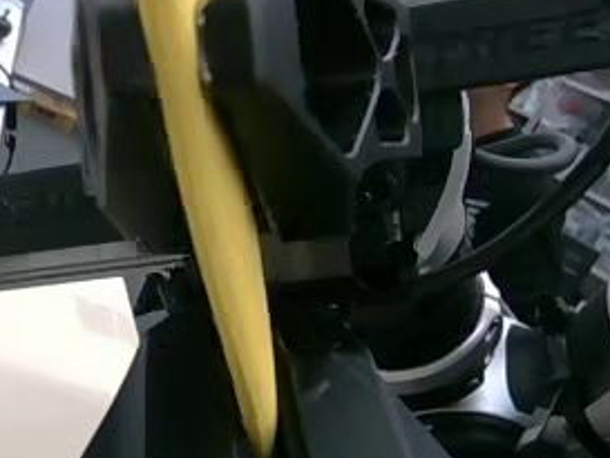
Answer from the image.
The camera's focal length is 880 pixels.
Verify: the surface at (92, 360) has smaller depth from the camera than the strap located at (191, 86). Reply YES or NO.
NO
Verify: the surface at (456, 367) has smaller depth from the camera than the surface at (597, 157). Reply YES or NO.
NO
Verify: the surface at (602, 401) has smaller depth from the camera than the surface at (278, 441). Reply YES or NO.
NO
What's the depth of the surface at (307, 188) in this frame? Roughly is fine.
8 cm
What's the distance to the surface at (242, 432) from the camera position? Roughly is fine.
7 cm
